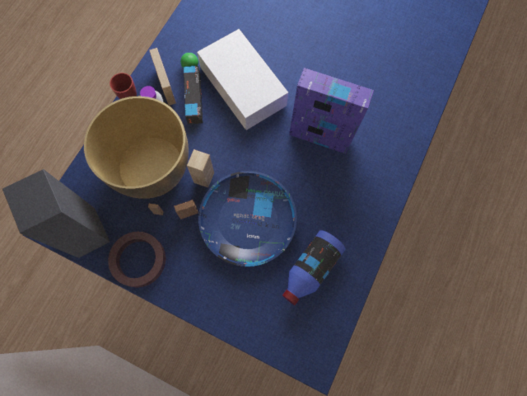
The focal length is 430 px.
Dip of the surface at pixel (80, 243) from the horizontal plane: 90°
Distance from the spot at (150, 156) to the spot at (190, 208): 6.5 inches
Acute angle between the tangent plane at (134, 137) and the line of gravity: 25°
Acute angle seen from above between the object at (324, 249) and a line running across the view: 53°
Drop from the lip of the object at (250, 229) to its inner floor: 0.9 inches
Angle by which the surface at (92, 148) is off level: 88°
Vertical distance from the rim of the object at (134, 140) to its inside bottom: 4.9 inches
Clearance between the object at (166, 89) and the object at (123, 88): 2.1 inches
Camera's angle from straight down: 17°
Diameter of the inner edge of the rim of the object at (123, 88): 1.7 inches
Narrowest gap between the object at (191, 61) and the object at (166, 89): 1.5 inches
